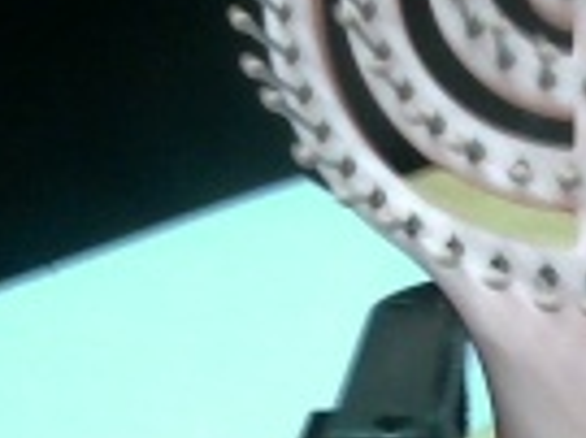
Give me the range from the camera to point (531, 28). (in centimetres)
8.4cm.
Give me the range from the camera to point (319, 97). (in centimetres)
8.9cm.
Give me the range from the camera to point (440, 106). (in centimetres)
8.5cm.
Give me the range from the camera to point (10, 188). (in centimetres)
69.4cm.
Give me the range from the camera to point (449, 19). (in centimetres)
8.5cm.
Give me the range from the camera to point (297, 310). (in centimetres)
36.9cm.
